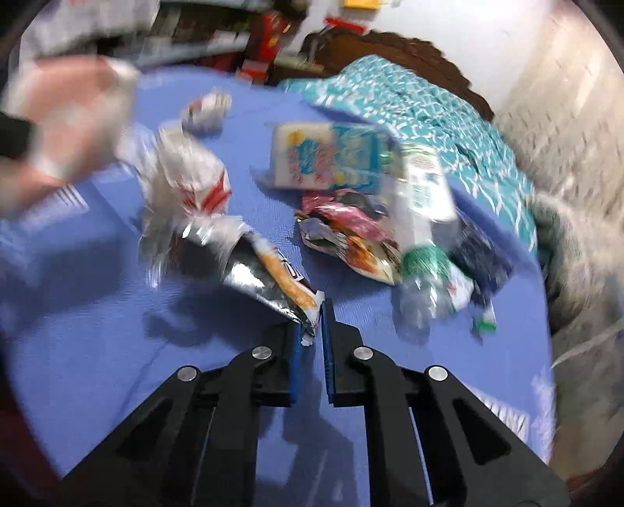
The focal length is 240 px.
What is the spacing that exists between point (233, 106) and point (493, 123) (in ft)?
7.62

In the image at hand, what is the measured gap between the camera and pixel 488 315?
19.2cm

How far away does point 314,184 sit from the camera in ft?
0.71

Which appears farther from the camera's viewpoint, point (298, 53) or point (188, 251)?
point (298, 53)

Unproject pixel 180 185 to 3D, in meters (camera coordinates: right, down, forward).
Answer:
(-0.059, -0.030, 0.095)

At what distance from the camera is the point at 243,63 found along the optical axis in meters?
1.45

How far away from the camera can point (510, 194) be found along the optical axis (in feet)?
1.67

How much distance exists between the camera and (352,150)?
0.21 m

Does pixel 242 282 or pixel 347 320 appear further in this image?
pixel 347 320

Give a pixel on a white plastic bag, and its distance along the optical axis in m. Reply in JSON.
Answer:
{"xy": [187, 183], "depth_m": 0.096}

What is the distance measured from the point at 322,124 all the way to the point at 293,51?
2.17 meters

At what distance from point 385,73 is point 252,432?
6.393ft

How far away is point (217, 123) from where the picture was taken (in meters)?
0.28

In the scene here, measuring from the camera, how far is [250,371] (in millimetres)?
67

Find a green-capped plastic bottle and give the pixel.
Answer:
[425, 218]

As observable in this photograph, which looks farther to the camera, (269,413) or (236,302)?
(236,302)

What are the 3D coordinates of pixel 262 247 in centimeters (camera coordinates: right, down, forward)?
(-2.2, -0.2, 10.9)

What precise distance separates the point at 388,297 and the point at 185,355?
147 millimetres

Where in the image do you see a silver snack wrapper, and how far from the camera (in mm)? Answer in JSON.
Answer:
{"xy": [254, 265], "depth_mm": 108}

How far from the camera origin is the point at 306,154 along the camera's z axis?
8.32 inches
